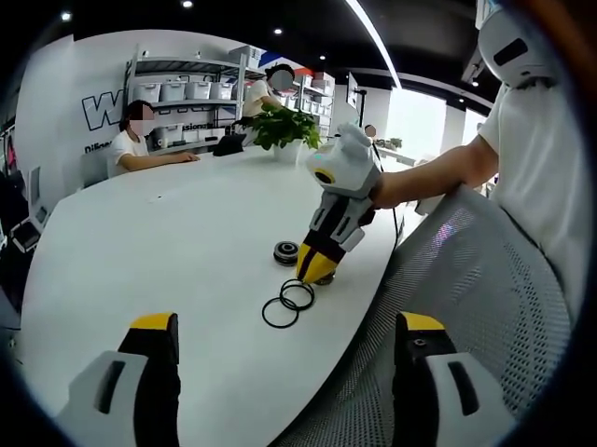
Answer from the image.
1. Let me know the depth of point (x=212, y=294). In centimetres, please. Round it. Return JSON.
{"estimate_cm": 23}
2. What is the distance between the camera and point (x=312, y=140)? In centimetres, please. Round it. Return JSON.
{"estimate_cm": 87}
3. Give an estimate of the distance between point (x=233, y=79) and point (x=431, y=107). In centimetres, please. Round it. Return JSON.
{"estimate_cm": 493}
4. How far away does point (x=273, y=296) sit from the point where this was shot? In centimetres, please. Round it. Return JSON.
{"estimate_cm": 25}
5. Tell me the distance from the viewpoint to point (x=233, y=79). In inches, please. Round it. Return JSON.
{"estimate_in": 96}
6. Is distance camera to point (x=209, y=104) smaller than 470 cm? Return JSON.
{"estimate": true}
